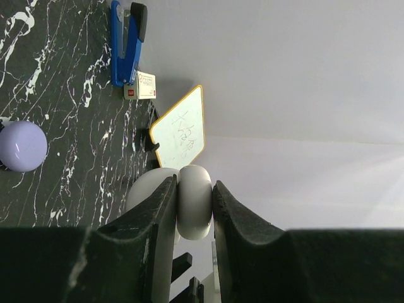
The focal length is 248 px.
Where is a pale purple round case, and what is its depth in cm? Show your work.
Position in the image: (22, 146)
Opposite edges: (23, 121), (23, 172)
Size in the image = 172 - 121 = 51 px
Real size: about 4.9 cm
Depth = focal length * real size / size in the image = 248 * 4.9 / 51 = 23.8 cm
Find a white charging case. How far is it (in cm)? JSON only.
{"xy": [192, 205], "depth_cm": 13.0}
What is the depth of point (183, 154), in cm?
80.2
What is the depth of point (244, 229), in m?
0.08
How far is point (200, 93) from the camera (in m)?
0.71
